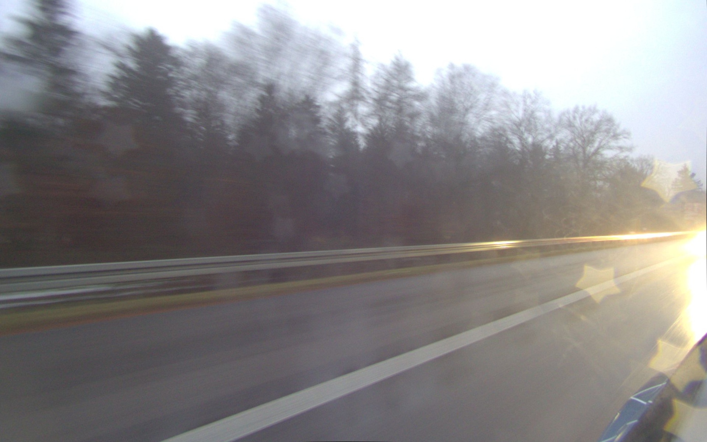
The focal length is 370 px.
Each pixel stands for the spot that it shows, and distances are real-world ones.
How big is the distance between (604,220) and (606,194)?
2314 centimetres

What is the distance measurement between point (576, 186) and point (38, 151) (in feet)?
246

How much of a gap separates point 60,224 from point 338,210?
1441 inches

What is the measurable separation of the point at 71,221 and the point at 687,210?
84.6 m

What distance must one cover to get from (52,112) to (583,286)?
13294 mm

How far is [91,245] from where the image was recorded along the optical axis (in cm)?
1002

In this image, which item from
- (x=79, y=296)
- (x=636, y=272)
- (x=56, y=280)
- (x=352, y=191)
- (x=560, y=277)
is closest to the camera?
(x=56, y=280)

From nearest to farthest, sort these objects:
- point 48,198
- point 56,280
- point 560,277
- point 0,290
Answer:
point 0,290 < point 56,280 < point 48,198 < point 560,277

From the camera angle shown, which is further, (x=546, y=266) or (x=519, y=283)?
(x=546, y=266)

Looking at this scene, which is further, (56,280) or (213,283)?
(213,283)

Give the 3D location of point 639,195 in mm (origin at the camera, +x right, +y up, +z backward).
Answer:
(59271, 4193, -74677)

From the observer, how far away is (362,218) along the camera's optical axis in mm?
35888

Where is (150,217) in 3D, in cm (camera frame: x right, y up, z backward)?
(-574, -2, -1058)

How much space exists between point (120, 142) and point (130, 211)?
1.74 m

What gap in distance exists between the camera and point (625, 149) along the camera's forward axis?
196 feet

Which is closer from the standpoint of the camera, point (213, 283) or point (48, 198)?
point (48, 198)

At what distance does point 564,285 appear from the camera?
8663 mm

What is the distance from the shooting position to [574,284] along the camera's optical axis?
8872 millimetres

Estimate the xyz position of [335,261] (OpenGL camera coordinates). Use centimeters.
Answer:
(-31, -102, -874)

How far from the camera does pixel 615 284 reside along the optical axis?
894cm

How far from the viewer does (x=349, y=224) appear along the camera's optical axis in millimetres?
54932

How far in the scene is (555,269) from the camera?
1162 cm

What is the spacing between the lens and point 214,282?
10.4 metres
